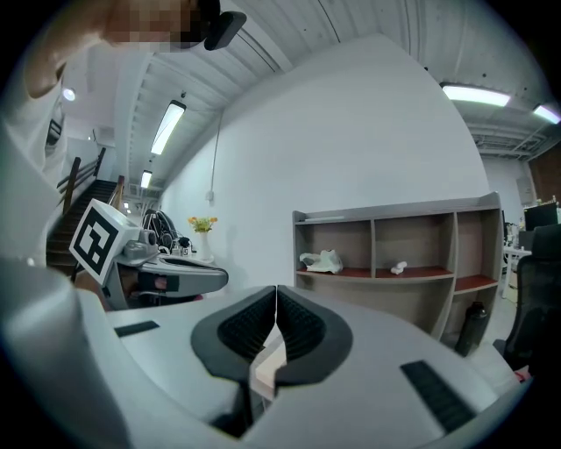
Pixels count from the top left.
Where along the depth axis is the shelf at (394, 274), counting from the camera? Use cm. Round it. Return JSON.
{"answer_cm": 38}
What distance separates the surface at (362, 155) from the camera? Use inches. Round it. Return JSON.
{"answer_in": 21}
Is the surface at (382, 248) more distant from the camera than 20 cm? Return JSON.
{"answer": true}
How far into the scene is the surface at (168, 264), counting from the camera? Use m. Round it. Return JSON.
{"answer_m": 0.13}
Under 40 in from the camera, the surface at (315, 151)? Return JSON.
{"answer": true}
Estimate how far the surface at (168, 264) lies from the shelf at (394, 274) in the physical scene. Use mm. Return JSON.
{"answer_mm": 627}
